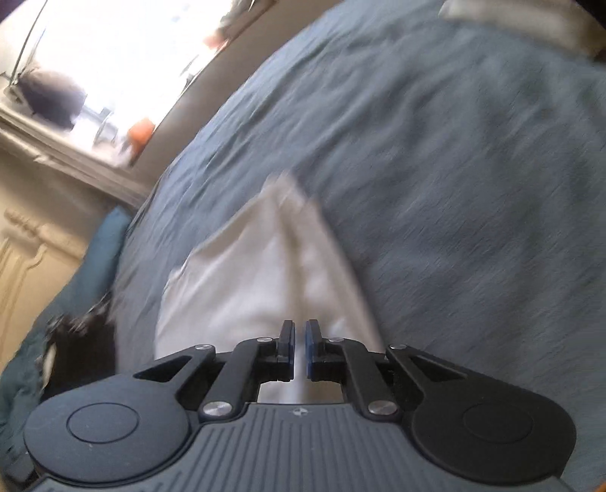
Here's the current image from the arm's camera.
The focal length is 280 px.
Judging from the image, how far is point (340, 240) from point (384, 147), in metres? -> 0.091 metres
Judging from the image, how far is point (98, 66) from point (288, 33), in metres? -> 1.733 metres
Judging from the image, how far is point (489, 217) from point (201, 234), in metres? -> 0.388 metres
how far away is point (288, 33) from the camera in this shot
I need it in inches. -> 45.7 inches
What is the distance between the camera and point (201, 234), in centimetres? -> 42.2 centimetres
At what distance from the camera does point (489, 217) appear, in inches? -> 5.4 inches
